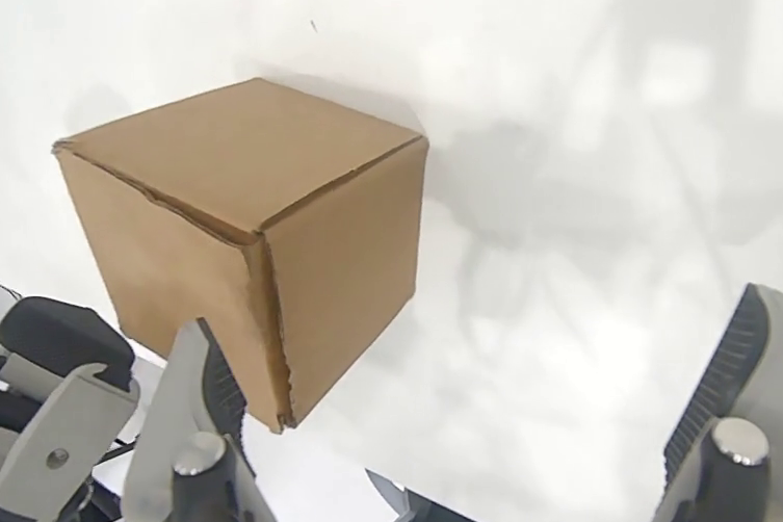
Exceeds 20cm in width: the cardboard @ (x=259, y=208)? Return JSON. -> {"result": false}
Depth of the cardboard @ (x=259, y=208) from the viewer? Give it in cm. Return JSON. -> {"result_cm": 12}
